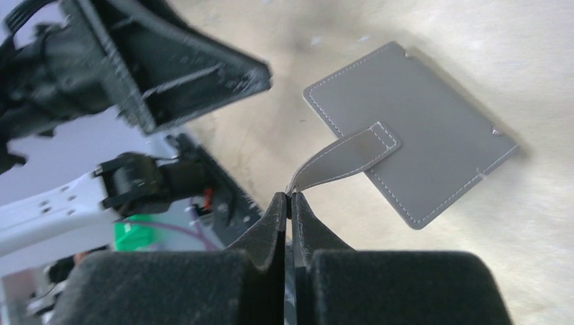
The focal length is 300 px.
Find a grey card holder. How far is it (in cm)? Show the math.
Pixel: (387, 91)
Endpoints: (359, 59), (467, 191)
Size in the image = √((467 - 359)² + (191 - 59)²) = 171 px
Real size ≈ 10.8 cm
Depth = focal length × real size / size in the image = 300 × 10.8 / 171 = 18.9 cm
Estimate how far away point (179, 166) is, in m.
0.461
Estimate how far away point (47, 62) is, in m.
0.187
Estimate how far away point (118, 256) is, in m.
0.034
